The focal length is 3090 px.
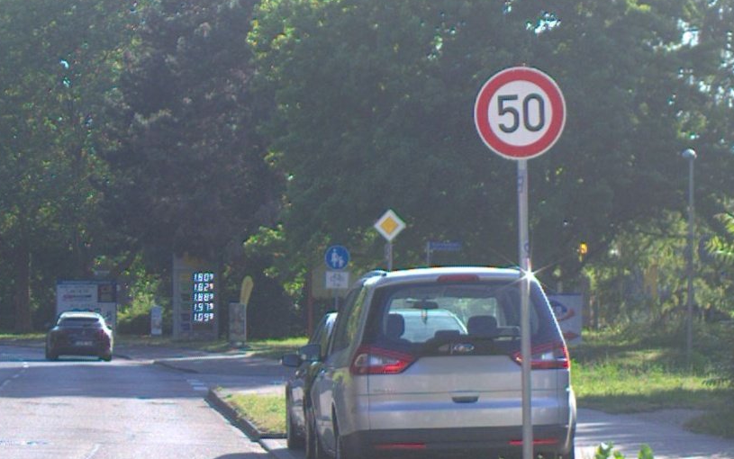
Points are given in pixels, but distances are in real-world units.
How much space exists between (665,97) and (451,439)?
5583cm

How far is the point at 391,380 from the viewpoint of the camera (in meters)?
23.1

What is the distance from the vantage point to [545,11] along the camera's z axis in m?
79.2

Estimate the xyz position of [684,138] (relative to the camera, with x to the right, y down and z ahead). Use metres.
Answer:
(7.90, -2.27, 77.90)

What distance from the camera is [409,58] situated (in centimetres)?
7751

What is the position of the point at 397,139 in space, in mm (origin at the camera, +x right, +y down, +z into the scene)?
(763, -2277, 78334)

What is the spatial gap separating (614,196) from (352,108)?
7874 mm

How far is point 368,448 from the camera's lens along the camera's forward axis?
77.4ft

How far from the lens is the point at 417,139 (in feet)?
253

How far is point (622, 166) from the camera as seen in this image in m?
76.6

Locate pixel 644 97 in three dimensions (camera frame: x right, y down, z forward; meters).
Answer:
(6.73, -3.18, 75.73)

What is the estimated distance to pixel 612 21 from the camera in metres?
77.6

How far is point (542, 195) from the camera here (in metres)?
77.1

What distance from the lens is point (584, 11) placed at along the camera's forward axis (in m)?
79.6
